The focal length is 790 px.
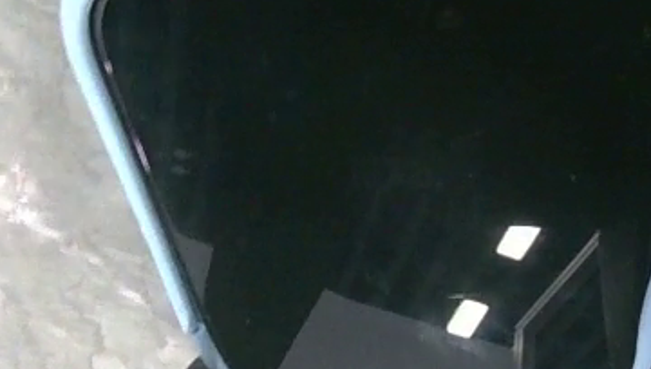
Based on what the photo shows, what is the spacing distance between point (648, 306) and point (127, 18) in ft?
0.269

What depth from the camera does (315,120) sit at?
10.2 centimetres

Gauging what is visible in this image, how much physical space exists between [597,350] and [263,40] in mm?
71

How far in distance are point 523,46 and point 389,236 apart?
0.114 feet

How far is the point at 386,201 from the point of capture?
0.108m

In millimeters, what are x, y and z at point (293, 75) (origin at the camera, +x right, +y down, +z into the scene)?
(-3, -13, 99)

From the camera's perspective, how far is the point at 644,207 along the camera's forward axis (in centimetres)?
10.2

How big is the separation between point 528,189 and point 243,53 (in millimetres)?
40

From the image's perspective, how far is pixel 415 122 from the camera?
0.100m

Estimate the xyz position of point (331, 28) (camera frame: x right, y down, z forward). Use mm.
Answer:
(1, -18, 94)

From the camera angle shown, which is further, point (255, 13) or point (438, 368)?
point (438, 368)

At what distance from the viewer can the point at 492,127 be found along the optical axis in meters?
0.098

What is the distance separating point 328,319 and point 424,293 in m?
0.017

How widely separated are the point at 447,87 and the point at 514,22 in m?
0.012

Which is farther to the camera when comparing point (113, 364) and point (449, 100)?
point (113, 364)

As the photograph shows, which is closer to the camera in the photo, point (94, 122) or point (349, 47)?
point (349, 47)

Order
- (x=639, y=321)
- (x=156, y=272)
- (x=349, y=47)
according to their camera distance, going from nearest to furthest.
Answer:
(x=349, y=47) < (x=639, y=321) < (x=156, y=272)

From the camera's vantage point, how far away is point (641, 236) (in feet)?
0.344

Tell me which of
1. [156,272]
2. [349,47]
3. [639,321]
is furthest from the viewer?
[156,272]

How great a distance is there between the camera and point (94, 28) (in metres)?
0.101

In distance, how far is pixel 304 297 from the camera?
12.4cm

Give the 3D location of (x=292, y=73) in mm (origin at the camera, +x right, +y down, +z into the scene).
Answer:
(-3, -13, 99)

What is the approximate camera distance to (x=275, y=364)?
13.5 centimetres
